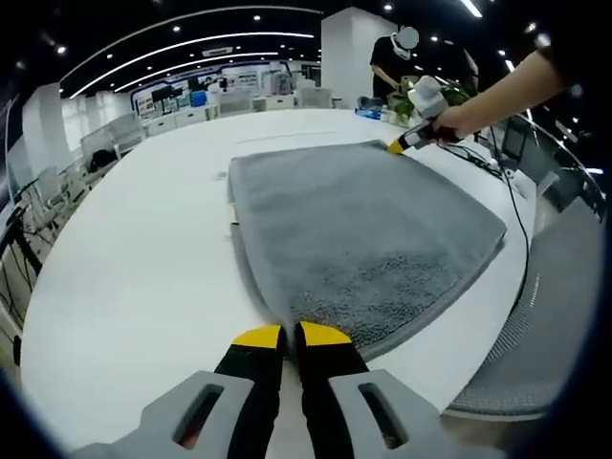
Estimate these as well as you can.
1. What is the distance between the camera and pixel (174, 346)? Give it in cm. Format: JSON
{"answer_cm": 10.6}
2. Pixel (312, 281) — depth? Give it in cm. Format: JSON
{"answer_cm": 14.5}
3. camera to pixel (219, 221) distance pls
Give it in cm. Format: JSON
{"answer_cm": 21.3}
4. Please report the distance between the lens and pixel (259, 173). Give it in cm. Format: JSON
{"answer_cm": 28.2}
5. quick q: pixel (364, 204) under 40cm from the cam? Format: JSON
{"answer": true}
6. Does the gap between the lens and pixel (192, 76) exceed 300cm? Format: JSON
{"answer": true}
